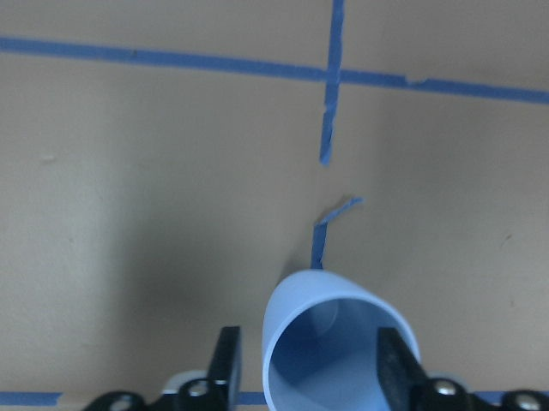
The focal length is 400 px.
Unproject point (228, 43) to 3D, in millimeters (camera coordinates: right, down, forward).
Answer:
(-38, -124, 304)

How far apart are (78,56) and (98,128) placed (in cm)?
5.4

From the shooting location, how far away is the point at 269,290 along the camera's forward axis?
324 millimetres

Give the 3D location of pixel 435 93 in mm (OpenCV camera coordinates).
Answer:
(129, -91, 325)

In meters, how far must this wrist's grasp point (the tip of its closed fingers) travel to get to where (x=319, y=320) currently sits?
0.165

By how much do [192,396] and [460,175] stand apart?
296 millimetres

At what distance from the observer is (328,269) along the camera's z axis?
32.7cm

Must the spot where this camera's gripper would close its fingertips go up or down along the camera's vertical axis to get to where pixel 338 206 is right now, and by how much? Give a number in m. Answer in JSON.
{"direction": "up", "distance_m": 0.057}

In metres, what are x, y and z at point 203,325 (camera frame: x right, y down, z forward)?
(-0.060, 0.098, 0.321)

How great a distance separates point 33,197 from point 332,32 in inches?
10.36

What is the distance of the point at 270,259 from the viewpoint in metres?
0.322

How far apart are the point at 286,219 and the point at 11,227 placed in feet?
0.689

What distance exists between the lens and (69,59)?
29.4 cm

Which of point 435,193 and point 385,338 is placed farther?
point 435,193

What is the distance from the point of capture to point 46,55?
292 mm

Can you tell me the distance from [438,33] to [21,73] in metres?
0.324

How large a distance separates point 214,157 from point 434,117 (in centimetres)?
18.2

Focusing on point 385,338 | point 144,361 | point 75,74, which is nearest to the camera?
point 385,338

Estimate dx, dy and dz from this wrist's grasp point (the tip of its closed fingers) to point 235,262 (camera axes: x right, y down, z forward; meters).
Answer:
(-0.046, -0.012, 0.159)

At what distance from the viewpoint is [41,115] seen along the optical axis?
0.295 meters

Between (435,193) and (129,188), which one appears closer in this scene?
(129,188)

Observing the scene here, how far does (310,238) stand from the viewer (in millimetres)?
323

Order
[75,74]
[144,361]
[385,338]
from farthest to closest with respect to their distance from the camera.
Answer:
1. [144,361]
2. [75,74]
3. [385,338]

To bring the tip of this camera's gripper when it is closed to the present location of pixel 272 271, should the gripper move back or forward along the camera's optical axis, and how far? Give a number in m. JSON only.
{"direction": "forward", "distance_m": 0.162}

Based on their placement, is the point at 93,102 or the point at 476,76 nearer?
the point at 93,102

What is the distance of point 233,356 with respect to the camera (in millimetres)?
133

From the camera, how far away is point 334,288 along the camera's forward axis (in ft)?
0.836
